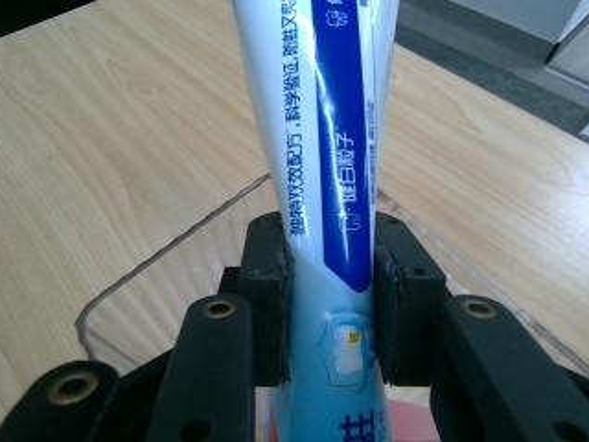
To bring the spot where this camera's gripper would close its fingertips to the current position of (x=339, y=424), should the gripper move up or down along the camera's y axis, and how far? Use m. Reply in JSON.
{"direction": "down", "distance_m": 0.035}

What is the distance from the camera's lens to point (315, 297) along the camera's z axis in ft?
0.272

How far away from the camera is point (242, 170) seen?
0.904 ft

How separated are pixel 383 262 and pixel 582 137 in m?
1.315

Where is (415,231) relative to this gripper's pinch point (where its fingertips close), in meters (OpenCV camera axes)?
(0.068, 0.000, 0.138)

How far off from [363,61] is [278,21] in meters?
0.019

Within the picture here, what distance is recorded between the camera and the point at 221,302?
0.073 metres

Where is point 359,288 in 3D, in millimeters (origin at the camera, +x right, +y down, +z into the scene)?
(14, 14, 83)

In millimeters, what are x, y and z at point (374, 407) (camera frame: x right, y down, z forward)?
(17, 39, 83)

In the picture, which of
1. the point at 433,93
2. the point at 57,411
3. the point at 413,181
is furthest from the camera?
the point at 433,93

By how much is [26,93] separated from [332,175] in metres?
0.344

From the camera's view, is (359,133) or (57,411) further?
(359,133)

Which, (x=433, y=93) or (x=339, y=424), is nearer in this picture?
(x=339, y=424)

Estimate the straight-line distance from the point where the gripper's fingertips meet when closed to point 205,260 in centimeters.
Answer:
13.8

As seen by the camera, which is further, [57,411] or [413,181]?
[413,181]

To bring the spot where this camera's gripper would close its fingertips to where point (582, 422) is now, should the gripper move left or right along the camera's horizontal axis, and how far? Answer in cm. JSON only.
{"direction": "right", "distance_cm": 2.7}

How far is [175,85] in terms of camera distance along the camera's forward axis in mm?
327

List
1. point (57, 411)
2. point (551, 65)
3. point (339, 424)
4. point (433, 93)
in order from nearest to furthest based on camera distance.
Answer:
point (57, 411), point (339, 424), point (433, 93), point (551, 65)

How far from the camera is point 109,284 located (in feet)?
0.745

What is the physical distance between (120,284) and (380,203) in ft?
0.545

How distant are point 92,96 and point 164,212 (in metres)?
0.139

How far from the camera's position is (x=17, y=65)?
34.3cm

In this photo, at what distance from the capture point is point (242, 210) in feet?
0.841

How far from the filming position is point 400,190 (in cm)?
26.8

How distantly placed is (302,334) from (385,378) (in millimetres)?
19

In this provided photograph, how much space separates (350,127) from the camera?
0.081m

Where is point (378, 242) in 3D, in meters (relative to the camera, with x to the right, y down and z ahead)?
(0.019, 0.005, 0.089)
